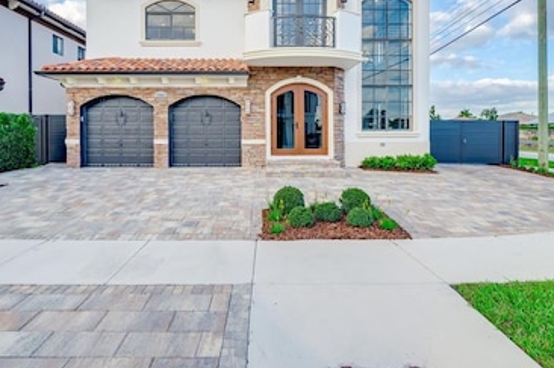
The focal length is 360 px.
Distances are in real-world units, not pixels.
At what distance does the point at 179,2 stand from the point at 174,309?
1284cm

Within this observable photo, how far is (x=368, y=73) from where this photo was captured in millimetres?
13368

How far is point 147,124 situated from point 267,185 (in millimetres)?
6054

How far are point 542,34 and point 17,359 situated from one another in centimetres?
1567

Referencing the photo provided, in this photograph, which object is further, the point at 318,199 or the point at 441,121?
the point at 441,121

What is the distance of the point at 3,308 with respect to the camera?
372cm

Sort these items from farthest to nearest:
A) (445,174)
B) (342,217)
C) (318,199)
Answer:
(445,174) > (318,199) > (342,217)

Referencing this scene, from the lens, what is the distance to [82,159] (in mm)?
13212

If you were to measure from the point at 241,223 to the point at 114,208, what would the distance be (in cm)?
294

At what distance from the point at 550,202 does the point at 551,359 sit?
692cm

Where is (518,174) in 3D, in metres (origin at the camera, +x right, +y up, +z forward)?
(8.41, 0.42, 12.38)

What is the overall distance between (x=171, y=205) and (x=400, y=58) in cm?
1046

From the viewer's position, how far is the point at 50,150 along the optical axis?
48.5 ft

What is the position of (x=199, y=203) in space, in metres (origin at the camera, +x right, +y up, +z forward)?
(-1.70, -0.35, 7.92)

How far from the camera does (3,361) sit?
2.95 meters

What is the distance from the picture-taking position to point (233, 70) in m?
12.0

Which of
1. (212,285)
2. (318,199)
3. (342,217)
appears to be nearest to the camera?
(212,285)

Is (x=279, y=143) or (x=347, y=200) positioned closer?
(x=347, y=200)

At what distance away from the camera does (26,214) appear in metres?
7.09

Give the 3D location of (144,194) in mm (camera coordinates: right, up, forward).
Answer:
(-3225, -171, 8824)

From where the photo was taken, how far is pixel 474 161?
15.5 meters

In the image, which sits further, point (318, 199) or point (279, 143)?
point (279, 143)

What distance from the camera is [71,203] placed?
25.9ft
